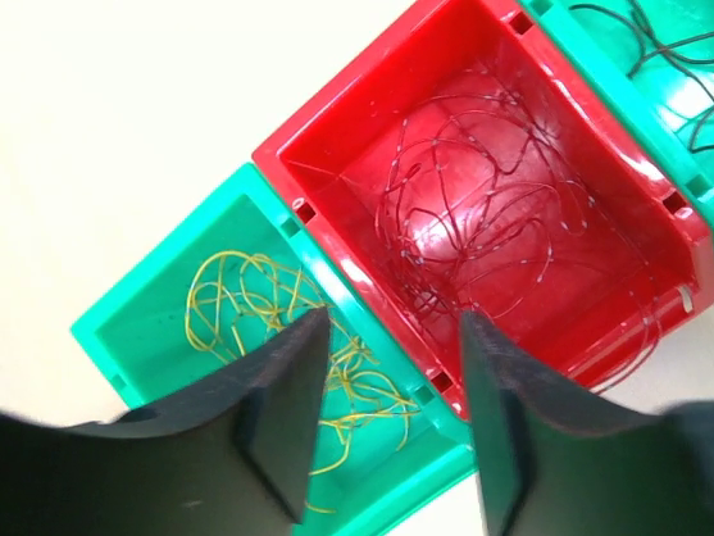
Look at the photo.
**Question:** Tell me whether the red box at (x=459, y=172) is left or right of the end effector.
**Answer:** right

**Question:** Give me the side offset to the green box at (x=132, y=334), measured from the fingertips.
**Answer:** left by 5.2 inches

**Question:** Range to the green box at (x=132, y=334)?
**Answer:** approximately 9.7 inches

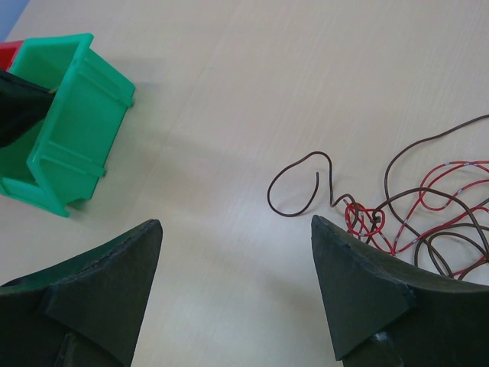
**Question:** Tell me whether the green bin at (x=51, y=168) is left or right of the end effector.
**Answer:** left

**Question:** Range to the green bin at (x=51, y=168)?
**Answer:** approximately 10.8 inches

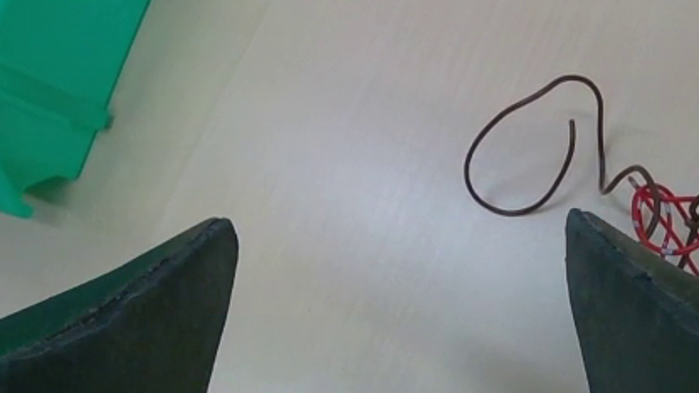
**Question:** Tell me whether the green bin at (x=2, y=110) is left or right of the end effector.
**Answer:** left

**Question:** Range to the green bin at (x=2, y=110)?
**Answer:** approximately 11.0 inches

